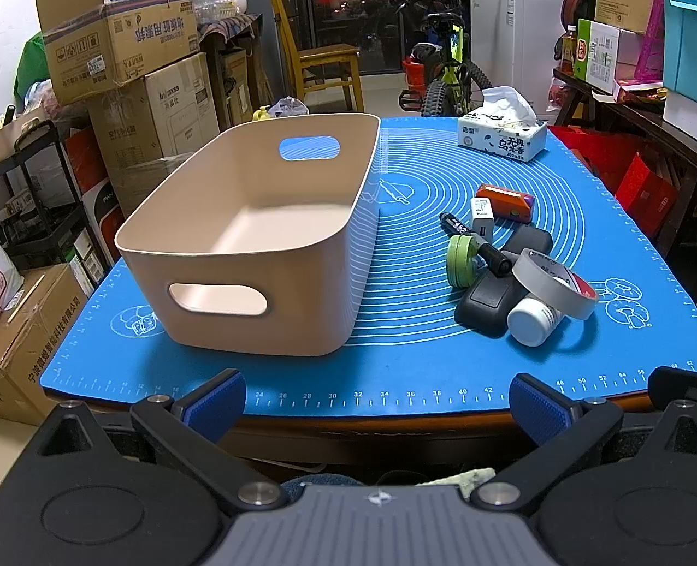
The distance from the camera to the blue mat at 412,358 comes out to 32.0 cm.
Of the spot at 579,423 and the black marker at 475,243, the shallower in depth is the spot at 579,423.
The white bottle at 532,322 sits 29.4 cm from the camera.
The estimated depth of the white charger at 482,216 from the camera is 41.0 cm.
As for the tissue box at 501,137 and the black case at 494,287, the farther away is the tissue box.
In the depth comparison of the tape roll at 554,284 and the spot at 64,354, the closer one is the tape roll at 554,284.
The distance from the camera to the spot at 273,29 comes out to 191.5 cm.
